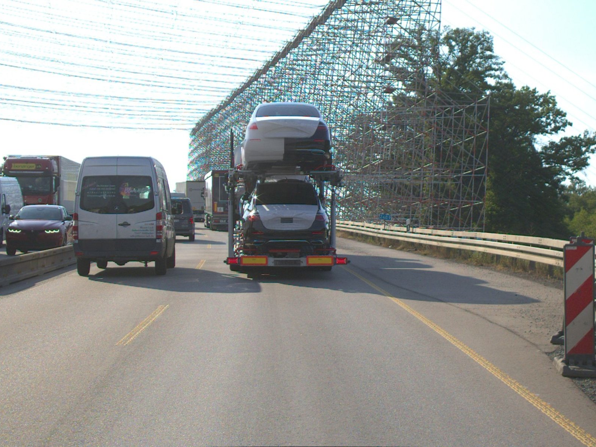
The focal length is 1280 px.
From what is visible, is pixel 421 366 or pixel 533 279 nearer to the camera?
pixel 421 366

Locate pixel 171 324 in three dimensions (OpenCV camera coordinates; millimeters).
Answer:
(-1623, 1294, 16431)

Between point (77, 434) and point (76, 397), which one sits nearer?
point (77, 434)

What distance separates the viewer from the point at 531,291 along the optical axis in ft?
77.7

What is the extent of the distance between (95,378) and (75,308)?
8014 millimetres

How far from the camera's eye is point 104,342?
46.6 feet

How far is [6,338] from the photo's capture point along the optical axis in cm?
1468

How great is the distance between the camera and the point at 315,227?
1033 inches

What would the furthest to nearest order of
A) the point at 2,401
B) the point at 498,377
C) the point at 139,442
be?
the point at 498,377 > the point at 2,401 > the point at 139,442

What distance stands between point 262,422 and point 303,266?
63.1 ft

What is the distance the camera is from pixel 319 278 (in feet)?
88.2

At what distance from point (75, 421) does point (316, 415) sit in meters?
1.76

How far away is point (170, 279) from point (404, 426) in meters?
17.7

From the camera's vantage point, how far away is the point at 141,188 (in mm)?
27001

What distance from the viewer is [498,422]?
9221 mm

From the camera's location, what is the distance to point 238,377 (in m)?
11.5

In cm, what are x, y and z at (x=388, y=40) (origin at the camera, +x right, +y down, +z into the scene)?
(547, -1101, 7700)

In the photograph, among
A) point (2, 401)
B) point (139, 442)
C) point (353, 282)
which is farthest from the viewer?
point (353, 282)

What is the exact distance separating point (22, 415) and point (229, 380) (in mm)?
2423

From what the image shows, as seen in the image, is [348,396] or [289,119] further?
[289,119]

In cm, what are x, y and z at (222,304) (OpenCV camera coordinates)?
(-119, 126, 2002)

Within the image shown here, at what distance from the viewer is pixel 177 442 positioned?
836cm

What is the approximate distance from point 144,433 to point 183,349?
4.98 metres
